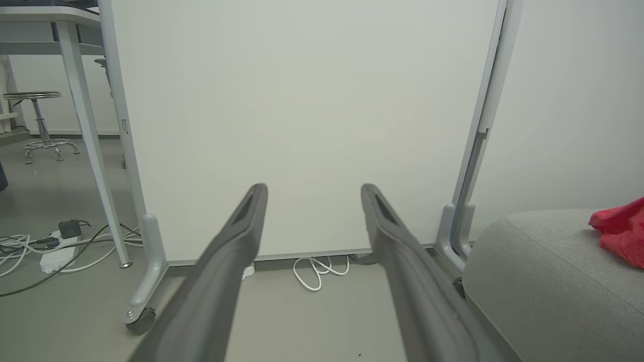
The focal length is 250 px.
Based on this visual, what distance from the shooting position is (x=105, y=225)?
101.1cm

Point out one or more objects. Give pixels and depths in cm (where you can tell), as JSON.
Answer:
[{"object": "plain red garment", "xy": [622, 231]}, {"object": "sofa", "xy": [528, 261], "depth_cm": 47.4}]

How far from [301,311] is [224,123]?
565mm

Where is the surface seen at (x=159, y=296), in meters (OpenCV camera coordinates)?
(-0.484, 0.370, 0.713)

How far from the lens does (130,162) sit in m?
0.63

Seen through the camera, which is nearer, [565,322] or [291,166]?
[565,322]

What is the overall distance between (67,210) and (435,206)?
171.1 centimetres

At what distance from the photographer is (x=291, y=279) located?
2.644 feet

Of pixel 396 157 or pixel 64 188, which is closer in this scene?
pixel 396 157

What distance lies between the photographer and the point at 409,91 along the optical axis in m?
0.69

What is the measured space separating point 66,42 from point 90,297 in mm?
734

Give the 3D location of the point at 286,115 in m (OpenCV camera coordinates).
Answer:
(-0.096, -0.154, 0.656)

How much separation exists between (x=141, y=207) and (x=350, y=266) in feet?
2.24

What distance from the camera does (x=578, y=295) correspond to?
38.0cm

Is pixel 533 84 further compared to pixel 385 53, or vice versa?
pixel 533 84

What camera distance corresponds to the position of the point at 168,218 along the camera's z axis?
703mm

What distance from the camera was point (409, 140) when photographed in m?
0.74

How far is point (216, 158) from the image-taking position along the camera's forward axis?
0.67 m
